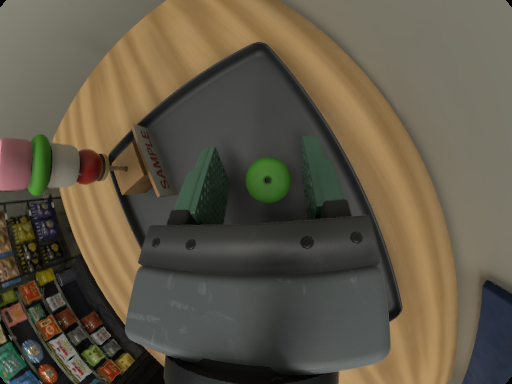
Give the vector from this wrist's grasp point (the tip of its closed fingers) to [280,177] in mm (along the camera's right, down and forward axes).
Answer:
(15, 9, 18)

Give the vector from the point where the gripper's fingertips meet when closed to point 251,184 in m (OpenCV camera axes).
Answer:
(-0.008, 0.015, 0.022)

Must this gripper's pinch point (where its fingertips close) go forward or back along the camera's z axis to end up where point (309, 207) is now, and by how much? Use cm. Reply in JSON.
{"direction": "back", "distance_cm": 3.0}

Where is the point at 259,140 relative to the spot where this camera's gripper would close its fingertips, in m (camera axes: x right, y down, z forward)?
(-0.001, -0.024, 0.032)

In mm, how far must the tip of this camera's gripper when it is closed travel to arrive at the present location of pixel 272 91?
77

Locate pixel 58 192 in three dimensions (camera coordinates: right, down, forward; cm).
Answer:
(-229.8, 0.6, 135.2)

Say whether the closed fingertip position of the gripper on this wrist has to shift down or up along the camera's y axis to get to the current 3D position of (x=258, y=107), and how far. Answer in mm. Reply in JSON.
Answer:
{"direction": "up", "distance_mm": 56}

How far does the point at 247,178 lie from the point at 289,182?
34 millimetres

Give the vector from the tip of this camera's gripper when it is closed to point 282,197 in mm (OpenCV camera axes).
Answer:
(17, 25, 22)

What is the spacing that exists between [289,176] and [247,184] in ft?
0.113

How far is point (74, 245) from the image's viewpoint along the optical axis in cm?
132.9

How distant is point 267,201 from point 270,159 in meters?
0.034

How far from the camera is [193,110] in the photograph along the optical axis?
170 millimetres

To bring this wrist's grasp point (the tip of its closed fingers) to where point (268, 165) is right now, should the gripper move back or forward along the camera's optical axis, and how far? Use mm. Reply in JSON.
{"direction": "forward", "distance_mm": 19}

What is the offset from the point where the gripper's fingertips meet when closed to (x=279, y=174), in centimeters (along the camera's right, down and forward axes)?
(1.4, 0.7, 1.8)

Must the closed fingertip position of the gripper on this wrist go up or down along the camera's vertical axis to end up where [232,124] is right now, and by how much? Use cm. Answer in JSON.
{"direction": "up", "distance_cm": 4.1}

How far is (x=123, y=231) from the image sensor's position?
198mm

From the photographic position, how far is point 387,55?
0.338 ft

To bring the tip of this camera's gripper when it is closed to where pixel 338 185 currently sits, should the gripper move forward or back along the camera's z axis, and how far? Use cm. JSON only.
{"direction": "back", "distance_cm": 4.8}

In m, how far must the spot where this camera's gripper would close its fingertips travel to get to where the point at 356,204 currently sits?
0.092
